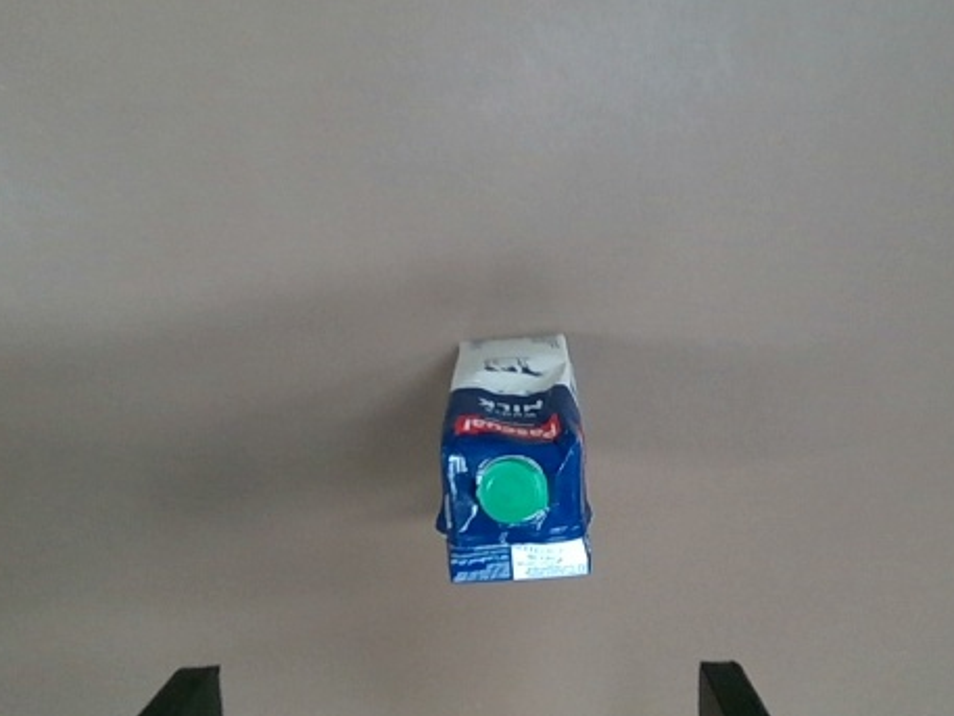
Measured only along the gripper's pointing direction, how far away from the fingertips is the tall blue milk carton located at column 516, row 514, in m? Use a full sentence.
In the pointing direction, the distance still to close between the jaws and the tall blue milk carton is 0.225 m.
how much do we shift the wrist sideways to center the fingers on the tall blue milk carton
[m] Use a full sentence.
Lining my fingers up with the tall blue milk carton takes a sideways move of 0.014 m to the right.
